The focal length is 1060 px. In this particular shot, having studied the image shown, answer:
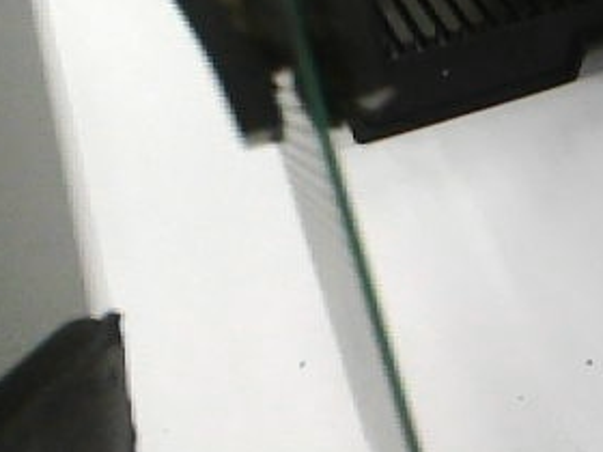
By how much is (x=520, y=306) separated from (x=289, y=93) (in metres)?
0.261

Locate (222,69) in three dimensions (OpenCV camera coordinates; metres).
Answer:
(-0.008, -0.015, 0.105)

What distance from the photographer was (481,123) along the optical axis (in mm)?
404

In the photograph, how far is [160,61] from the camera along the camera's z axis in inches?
17.70

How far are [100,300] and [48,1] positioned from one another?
174 millimetres

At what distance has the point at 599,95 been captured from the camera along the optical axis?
1.332 ft

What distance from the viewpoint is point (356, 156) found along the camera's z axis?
1.318 ft

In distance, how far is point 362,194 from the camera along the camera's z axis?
1.280 ft

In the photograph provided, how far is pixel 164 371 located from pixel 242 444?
0.038 m

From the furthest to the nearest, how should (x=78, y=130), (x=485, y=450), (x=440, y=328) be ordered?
(x=78, y=130)
(x=440, y=328)
(x=485, y=450)

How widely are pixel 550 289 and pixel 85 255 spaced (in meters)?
0.167

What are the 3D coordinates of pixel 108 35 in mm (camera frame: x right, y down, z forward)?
(-84, -83, 465)

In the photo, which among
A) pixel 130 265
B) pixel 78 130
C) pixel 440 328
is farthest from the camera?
pixel 78 130

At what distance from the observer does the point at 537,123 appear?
0.400 meters

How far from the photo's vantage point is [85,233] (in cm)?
40.1

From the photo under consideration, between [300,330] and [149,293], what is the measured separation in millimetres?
55

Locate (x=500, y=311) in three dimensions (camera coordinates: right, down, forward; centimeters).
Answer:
(6.6, 2.8, 35.3)

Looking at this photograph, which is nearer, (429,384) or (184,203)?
(429,384)

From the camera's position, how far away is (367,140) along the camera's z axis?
1.326 feet

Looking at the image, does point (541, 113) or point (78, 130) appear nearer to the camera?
point (541, 113)

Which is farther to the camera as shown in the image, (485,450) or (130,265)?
(130,265)

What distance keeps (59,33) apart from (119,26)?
27 mm

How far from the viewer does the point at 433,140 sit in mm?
401
